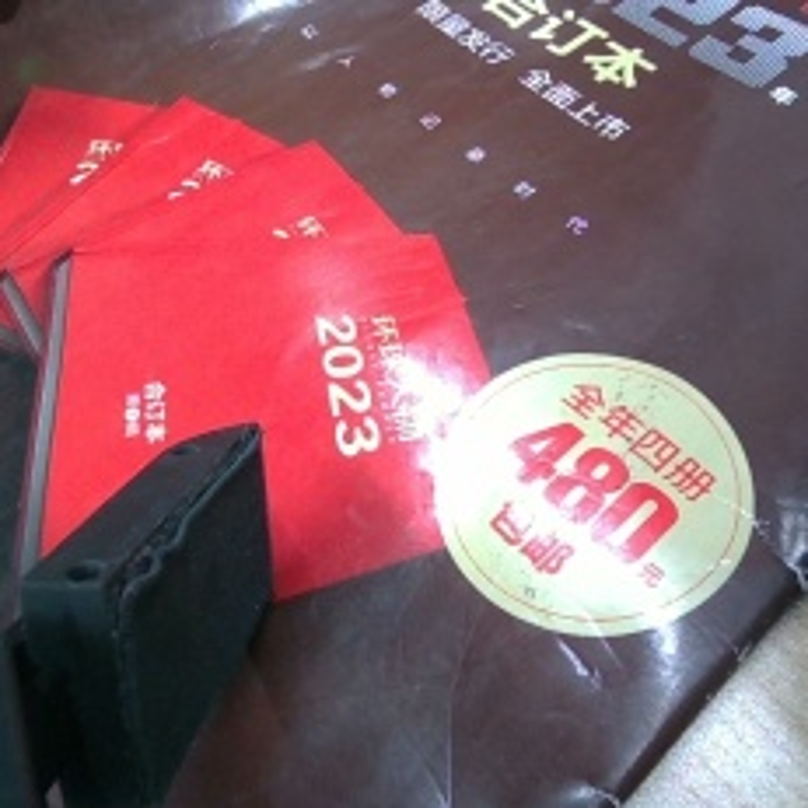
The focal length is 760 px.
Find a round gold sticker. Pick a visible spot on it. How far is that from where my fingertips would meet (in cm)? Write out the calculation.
Where the fingertips would meet: pixel (547, 463), depth ~ 11.2 cm
Round gold sticker: pixel (596, 477), depth ~ 9.2 cm
Forward = object depth - fingertip depth = 9.2 - 11.2 = -2.0 cm
Right of the fingertips ~ 0.4 cm
Down from the fingertips ~ 0.1 cm
Distance = sqrt(forward**2 + right**2 + down**2) = sqrt((-2.0)**2 + 0.4**2 + 0.1**2) = 2.0 cm
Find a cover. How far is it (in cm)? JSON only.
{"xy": [760, 201], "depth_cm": 11.5}
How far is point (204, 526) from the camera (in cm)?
7.0
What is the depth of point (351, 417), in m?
0.10
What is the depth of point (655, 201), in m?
0.12
